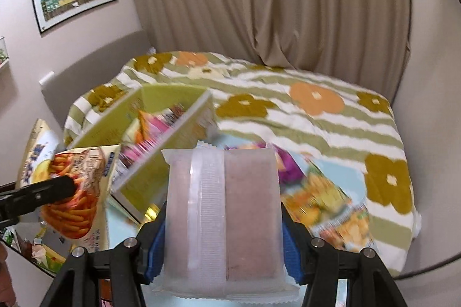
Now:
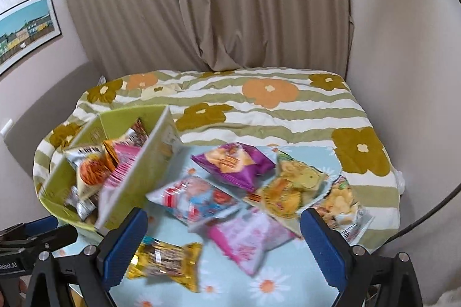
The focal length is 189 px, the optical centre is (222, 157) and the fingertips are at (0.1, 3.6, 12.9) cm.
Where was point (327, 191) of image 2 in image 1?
[345, 216]
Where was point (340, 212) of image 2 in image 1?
[352, 241]
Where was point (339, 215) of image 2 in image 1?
[349, 243]
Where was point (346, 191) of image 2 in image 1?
[364, 221]
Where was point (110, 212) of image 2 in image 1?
[129, 180]
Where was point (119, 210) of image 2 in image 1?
[138, 179]
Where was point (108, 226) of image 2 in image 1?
[124, 192]
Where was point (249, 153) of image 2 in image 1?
[282, 157]
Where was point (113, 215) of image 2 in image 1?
[131, 182]
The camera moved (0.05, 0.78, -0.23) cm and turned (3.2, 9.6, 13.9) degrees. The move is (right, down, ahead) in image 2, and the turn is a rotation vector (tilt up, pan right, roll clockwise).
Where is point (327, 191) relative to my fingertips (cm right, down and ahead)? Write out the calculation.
In image 1: (345, 216)
Lens distortion: too large to triangulate
Depth ≈ 26.2 cm
Right of the camera ≈ 16.5 cm
Down from the camera ≈ 5.3 cm
From the fingertips = (right, down, depth) − fingertips = (16.5, 5.3, 26.2) − (0.1, 3.6, 12.9) = (16.4, 1.7, 13.3) cm
Between the fingers? no
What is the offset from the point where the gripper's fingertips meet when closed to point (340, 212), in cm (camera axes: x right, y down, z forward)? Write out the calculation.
In image 1: (352, 241)
Lens distortion: too large to triangulate
Depth ≈ 23.0 cm
Right of the camera ≈ 17.4 cm
Down from the camera ≈ 8.0 cm
From the fingertips = (right, down, depth) − fingertips = (17.4, 8.0, 23.0) − (0.1, 3.6, 12.9) = (17.3, 4.4, 10.1) cm
Between the fingers? no
